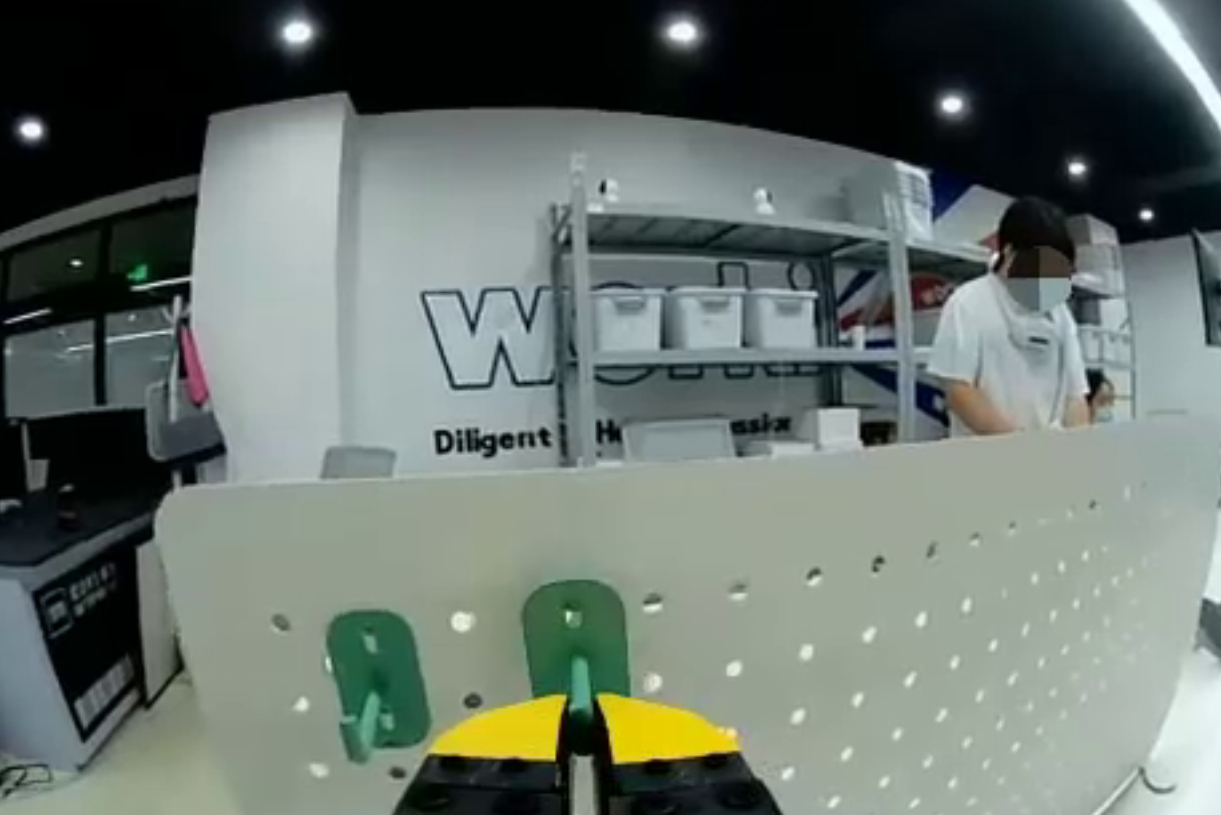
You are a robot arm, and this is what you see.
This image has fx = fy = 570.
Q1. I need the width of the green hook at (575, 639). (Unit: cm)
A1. approximately 2.3 cm

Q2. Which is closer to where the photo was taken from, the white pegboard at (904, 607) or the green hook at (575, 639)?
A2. the green hook

